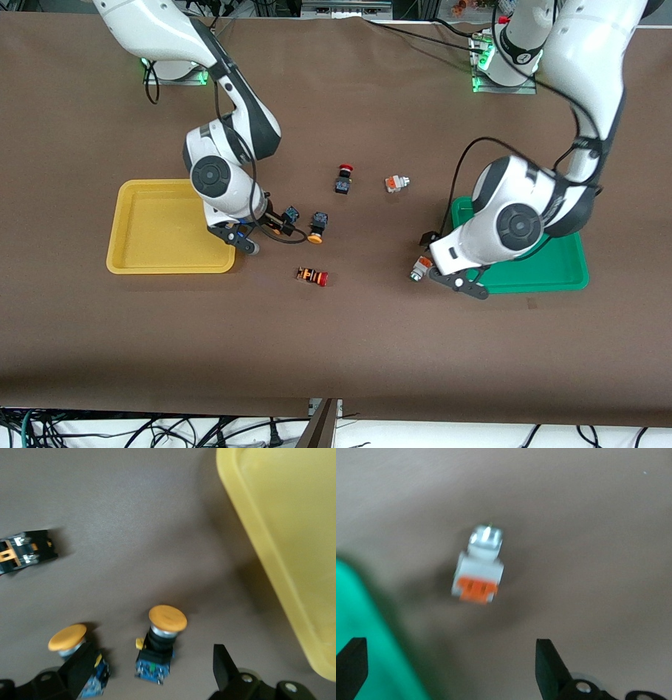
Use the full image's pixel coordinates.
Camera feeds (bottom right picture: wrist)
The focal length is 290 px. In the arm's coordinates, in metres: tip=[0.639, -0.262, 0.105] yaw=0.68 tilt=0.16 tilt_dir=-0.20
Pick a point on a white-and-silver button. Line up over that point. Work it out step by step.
White-and-silver button: pixel (479, 567)
Where the gripper would land: (447, 577)
Gap right in the picture ≈ 0.028 m
Gap up in the picture ≈ 0.017 m
Picture right, in the arm's axes = (cos(yaw), sin(yaw)) = (cos(0.68), sin(0.68)) = (0.778, 0.629)
Picture up, in the arm's axes = (-sin(yaw), cos(yaw)) = (-0.629, 0.778)
Move = gap right * picture right + gap up * picture up = 0.028 * (0.778, 0.629) + 0.017 * (-0.629, 0.778) = (0.011, 0.031) m
Target = tip + move = (0.639, -0.262) + (0.011, 0.031) = (0.650, -0.231) m
Length of the move = sqrt(0.011^2 + 0.031^2) = 0.033 m
Lined up to begin with (within 0.02 m)? 0.033 >= 0.02, so no
